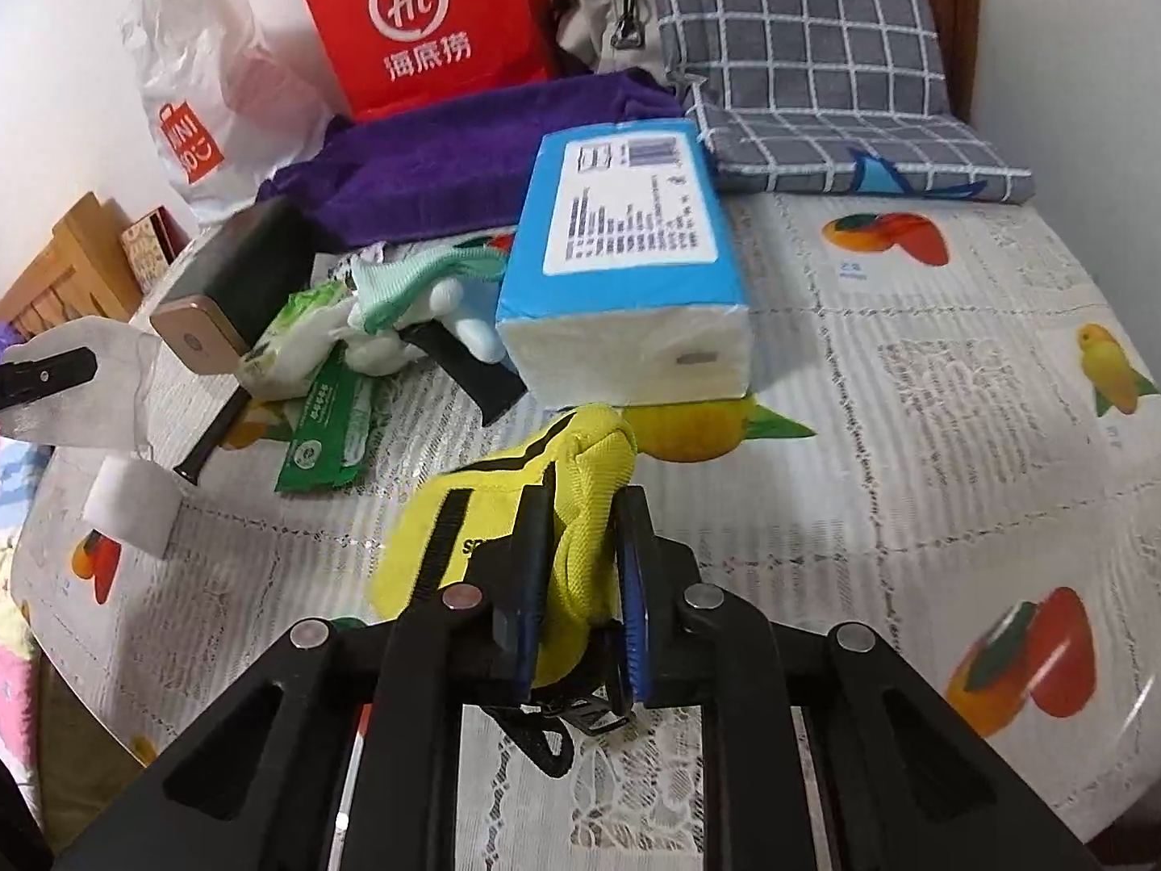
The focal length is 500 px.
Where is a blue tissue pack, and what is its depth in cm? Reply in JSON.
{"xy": [620, 303], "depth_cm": 16.4}
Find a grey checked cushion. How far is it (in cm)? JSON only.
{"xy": [795, 15], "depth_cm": 30.7}
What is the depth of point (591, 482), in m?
0.105
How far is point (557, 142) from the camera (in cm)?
25.5
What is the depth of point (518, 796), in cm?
11.2
